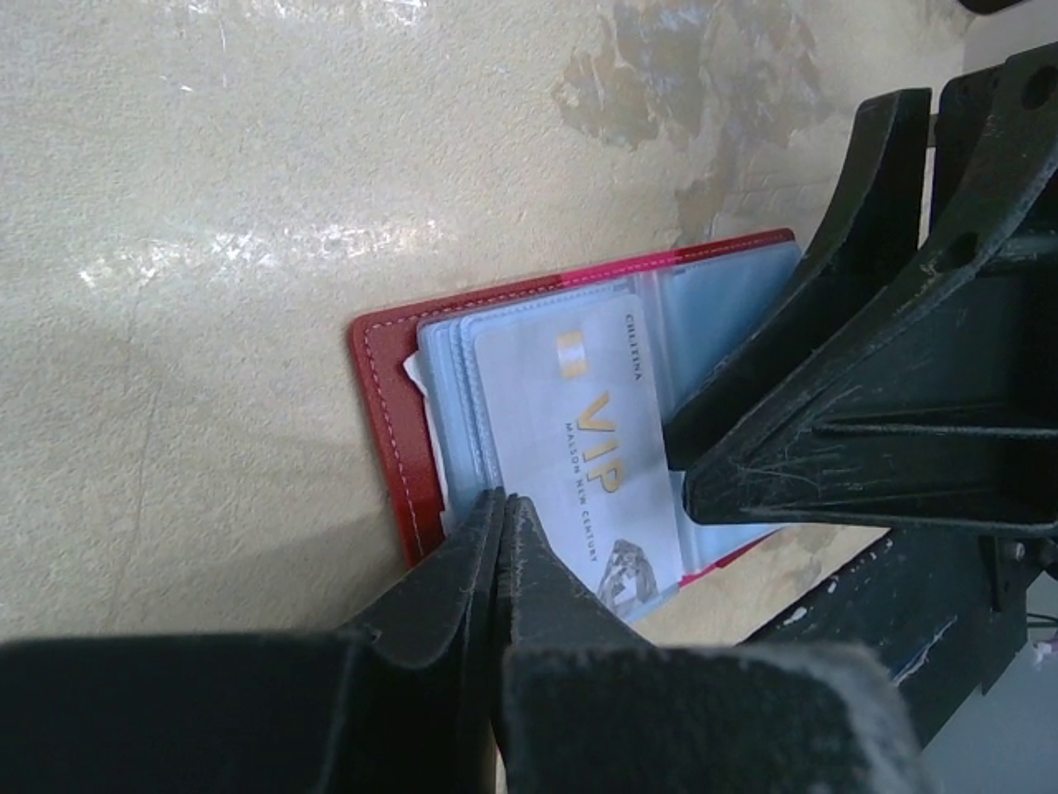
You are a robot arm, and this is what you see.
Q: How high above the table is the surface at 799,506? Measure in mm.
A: 50 mm
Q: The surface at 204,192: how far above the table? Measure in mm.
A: 0 mm
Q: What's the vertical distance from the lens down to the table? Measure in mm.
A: 138 mm
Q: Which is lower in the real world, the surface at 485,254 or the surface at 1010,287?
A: the surface at 485,254
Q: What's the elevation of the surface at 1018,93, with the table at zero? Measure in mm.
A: 86 mm
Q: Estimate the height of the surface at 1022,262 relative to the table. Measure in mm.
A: 88 mm
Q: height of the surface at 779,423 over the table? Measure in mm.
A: 50 mm
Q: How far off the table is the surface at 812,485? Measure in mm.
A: 53 mm
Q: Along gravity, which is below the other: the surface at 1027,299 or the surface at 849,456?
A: the surface at 849,456
